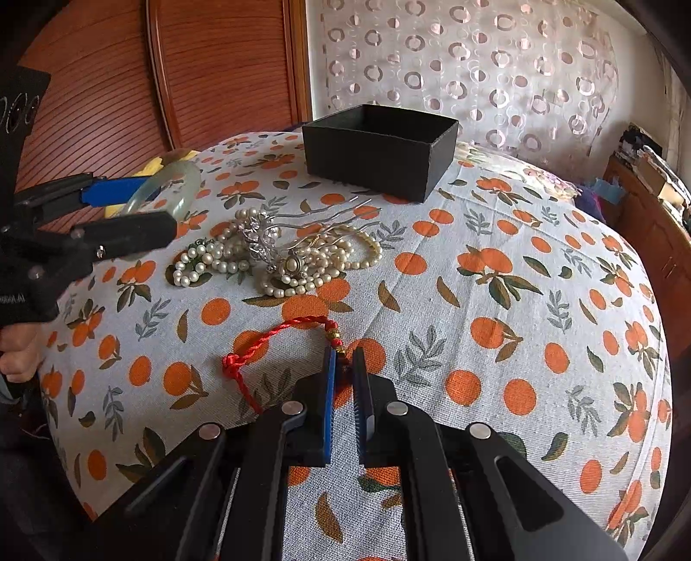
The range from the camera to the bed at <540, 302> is 146 mm.
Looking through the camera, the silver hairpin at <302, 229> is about 202 mm away.
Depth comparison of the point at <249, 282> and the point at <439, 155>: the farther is the point at <439, 155>.
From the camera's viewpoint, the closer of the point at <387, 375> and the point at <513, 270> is the point at <387, 375>.
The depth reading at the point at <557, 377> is 111 mm.
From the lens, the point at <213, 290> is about 165 mm away.
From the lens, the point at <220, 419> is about 111 mm away.
